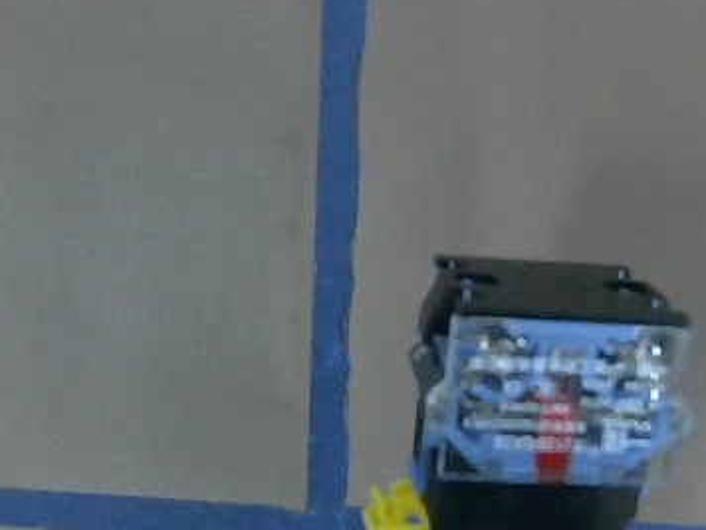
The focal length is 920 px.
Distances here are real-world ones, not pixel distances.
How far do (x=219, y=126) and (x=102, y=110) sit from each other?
27mm

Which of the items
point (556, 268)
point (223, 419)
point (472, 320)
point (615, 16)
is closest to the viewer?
point (472, 320)

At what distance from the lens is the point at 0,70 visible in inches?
8.67

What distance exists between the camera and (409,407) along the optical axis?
0.218 meters

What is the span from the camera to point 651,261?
207 millimetres

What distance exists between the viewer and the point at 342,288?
0.216 metres

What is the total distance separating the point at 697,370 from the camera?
209 mm

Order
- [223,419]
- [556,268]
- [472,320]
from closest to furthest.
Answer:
[472,320] < [556,268] < [223,419]

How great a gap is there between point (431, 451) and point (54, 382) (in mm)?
127

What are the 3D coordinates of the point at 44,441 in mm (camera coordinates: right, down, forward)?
(-75, 43, 230)

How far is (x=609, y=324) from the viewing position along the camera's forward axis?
12.5 cm

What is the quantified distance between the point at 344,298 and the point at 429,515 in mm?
87

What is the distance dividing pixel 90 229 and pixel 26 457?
59mm

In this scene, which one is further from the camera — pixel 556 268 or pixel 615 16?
pixel 615 16

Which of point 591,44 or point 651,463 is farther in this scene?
point 591,44

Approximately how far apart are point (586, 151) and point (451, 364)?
0.097 meters

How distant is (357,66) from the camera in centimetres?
21.0

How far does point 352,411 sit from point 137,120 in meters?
0.084

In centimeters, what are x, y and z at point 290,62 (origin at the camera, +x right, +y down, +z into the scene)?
(-1.4, -4.6, 21.2)

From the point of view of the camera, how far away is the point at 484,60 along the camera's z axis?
20.7 centimetres

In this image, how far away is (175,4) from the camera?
0.213 metres

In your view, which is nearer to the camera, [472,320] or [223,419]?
[472,320]

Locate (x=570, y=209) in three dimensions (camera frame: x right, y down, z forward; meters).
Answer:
(0.050, -0.013, 0.208)
